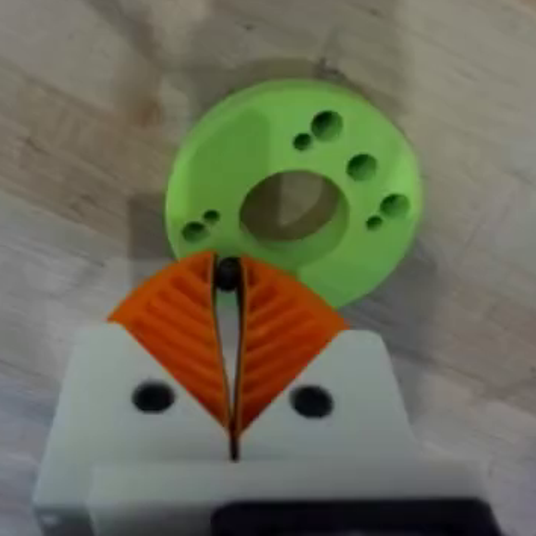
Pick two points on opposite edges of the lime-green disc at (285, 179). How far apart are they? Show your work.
Actual span ≈ 8.4 cm
Endpoints: (182, 147), (417, 222)
Span in the image = √((417 - 182)² + (222 - 147)²) = 247 px
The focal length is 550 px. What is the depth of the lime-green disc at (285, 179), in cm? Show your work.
Depth = focal length × actual span / span in the image = 550 × 8.4 / 247 = 18.7 cm
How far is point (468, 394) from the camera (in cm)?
26.0
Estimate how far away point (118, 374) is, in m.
0.128
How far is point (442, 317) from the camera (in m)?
0.237
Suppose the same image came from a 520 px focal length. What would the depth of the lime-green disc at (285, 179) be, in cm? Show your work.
Depth = focal length × actual span / span in the image = 520 × 8.4 / 247 = 17.7 cm
